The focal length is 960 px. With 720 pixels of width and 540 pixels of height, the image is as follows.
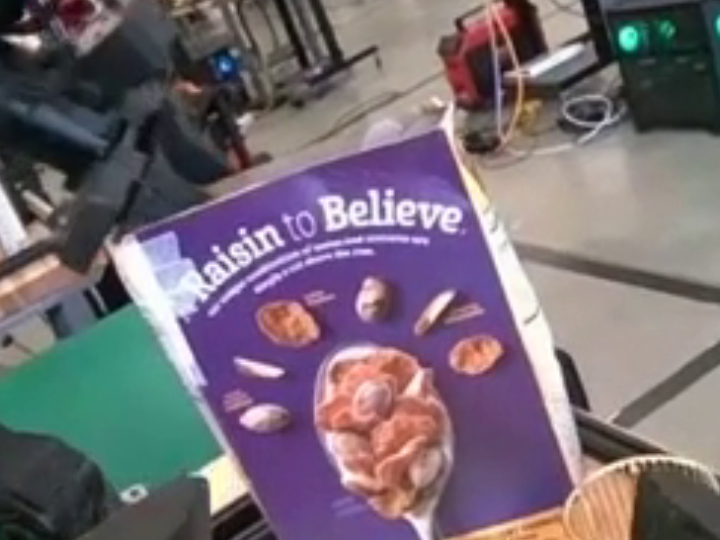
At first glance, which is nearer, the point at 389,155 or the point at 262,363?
the point at 389,155

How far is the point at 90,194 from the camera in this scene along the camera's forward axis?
50.1cm

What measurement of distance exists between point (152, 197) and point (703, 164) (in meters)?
3.155

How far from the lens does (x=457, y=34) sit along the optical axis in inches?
191.90

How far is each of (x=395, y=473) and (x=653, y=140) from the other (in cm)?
341.9

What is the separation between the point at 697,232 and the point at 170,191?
2.644 meters

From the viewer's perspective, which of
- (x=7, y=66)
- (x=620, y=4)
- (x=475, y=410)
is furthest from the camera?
(x=620, y=4)

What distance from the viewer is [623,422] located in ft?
7.195

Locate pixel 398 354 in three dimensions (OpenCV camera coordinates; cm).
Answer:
(2.3, 5.2, 58.7)

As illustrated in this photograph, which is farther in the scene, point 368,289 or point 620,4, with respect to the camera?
point 620,4

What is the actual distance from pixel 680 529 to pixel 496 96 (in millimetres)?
4621

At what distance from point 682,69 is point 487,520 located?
10.872ft

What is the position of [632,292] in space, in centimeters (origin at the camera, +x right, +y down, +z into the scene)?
(77.0, 6.8, 274.7)

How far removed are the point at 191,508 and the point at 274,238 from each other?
47.7cm

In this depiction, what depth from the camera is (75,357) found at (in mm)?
1871

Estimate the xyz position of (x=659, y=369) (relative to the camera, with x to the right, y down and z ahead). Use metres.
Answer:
(0.729, 0.246, 2.351)

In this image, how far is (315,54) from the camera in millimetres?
5798

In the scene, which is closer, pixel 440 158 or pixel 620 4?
pixel 440 158

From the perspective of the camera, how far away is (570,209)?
3.491 metres

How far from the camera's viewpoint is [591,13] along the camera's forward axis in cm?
421.9

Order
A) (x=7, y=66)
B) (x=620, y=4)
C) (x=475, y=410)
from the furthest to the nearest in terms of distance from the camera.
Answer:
(x=620, y=4)
(x=475, y=410)
(x=7, y=66)

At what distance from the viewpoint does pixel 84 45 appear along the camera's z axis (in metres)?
0.529

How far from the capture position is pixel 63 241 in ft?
1.666
